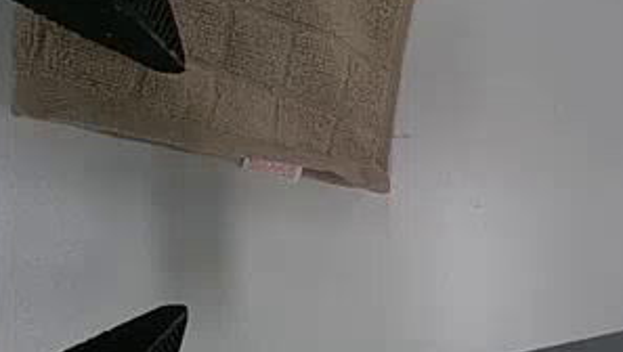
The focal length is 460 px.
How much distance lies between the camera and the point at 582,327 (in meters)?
0.292

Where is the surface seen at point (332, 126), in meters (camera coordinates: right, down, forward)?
(0.011, -0.025, 0.229)

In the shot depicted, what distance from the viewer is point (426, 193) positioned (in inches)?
9.86

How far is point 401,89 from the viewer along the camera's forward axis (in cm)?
24.2

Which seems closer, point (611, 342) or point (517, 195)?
point (517, 195)

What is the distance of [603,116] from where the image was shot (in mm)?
289

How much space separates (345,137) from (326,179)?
23mm

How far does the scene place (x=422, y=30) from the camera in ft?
0.803

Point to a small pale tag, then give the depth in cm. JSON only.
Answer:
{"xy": [273, 166], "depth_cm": 22.2}

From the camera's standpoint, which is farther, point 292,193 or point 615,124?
point 615,124

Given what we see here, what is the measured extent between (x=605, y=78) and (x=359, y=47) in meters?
0.182

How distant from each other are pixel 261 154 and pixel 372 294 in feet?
0.316

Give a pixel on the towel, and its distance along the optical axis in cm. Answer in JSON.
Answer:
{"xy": [273, 40], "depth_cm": 21.9}

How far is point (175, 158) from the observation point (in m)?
0.211

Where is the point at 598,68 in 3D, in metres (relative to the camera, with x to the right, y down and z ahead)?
(0.193, -0.073, 0.285)

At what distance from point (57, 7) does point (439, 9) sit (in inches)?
7.18

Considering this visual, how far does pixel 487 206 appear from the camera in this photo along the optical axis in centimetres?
26.4

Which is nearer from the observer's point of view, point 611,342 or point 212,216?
point 212,216

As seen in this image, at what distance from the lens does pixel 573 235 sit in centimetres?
28.6
